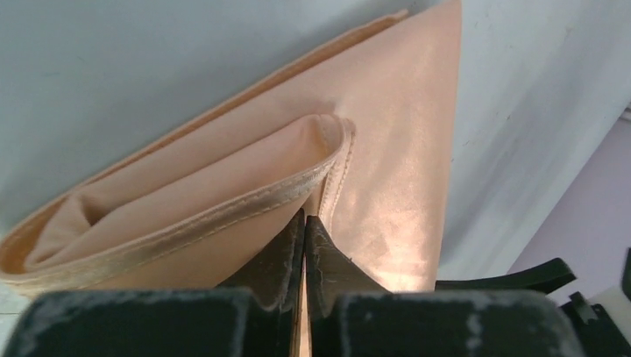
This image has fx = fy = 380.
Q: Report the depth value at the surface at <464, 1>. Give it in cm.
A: 16.0 cm
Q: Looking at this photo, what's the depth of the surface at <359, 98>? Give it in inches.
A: 5.2 in
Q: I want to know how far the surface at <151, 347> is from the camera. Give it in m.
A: 0.031 m
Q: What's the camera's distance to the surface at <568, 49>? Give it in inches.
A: 11.4 in
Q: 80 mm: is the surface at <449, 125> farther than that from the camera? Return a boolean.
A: true
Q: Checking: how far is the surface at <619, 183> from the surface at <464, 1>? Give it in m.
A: 0.776 m
